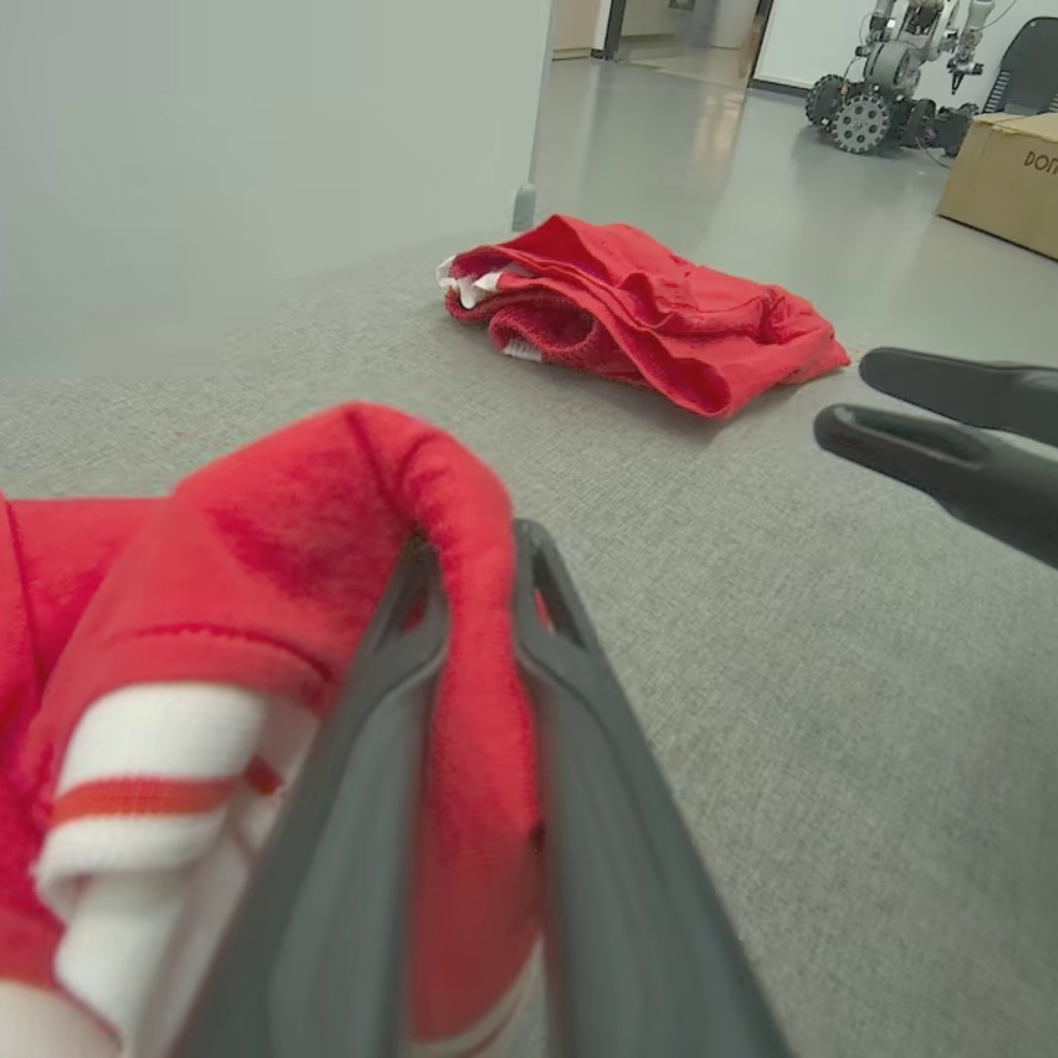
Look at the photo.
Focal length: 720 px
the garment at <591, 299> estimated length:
19.7 centimetres.
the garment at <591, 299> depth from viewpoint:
30.3 centimetres.
